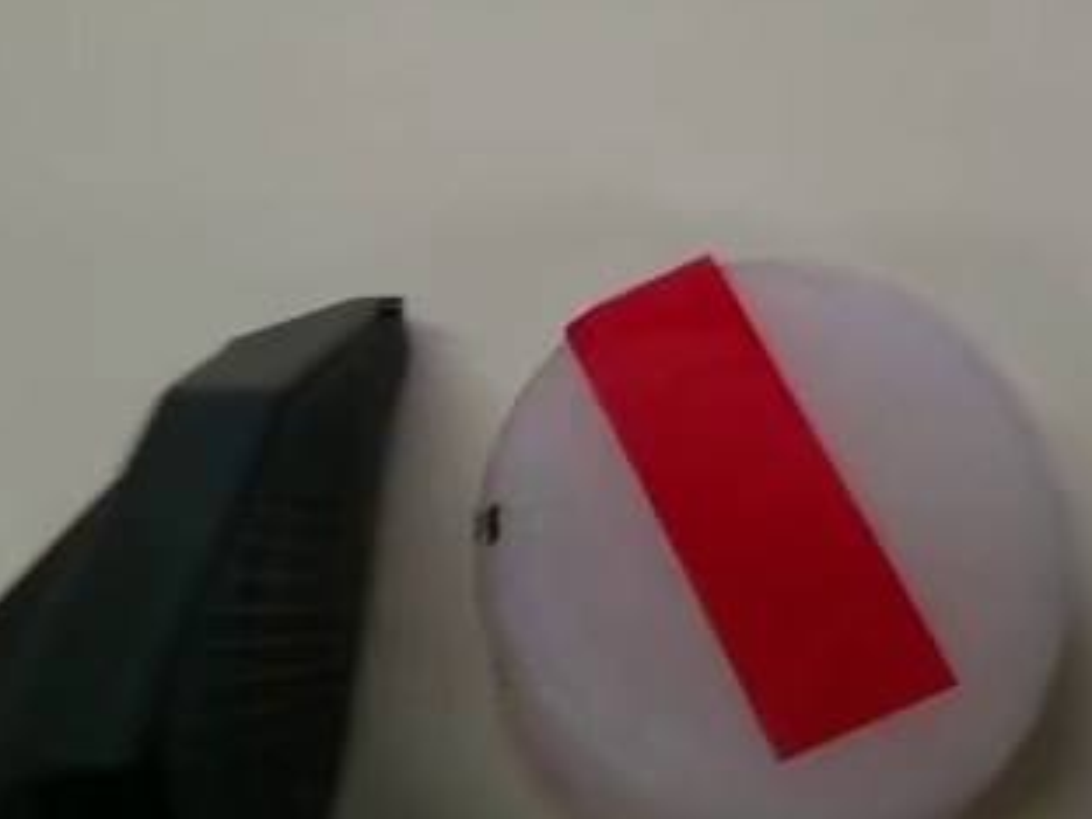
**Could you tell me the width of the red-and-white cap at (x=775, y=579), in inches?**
Roughly 1.6 in.

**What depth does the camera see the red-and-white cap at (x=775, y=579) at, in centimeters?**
8.2 cm.

